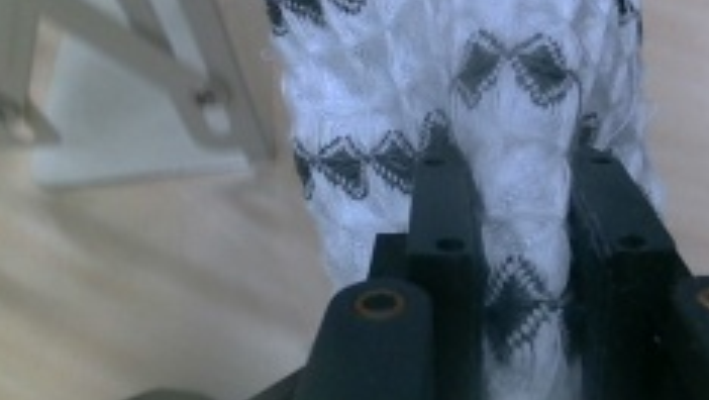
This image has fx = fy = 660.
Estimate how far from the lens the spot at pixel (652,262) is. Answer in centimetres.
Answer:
Approximately 7.1 centimetres.
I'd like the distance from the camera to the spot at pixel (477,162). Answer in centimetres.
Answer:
Approximately 9.0 centimetres.
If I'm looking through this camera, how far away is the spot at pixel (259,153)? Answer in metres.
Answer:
Approximately 0.236 metres.
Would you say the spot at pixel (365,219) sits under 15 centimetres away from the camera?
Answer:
Yes.
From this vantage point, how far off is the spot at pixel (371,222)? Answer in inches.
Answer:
Approximately 4.1 inches.
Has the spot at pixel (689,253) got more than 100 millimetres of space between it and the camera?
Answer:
Yes.
